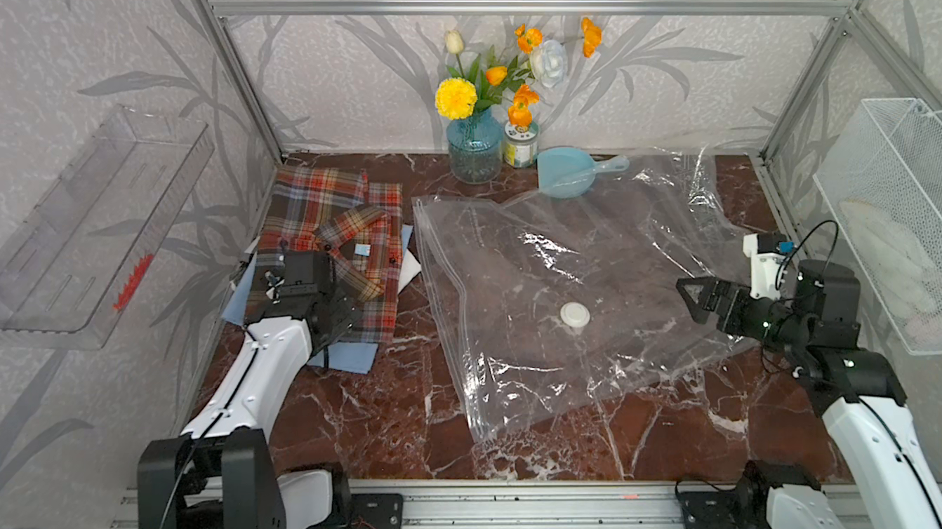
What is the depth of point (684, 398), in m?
0.869
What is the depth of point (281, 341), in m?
0.561
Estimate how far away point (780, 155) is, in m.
1.244
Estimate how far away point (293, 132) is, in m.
1.228
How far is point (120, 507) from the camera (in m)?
0.770
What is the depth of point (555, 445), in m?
0.823
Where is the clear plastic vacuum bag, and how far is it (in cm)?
(554, 314), 96.3 cm
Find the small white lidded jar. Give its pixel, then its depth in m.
(519, 143), 1.162 m
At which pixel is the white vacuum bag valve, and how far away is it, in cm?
(573, 313), 94.9 cm
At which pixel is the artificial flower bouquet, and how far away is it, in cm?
(592, 36), 95.2 cm
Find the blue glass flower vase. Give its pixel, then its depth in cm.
(475, 139), 111.1 cm
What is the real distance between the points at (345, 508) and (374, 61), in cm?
80.5
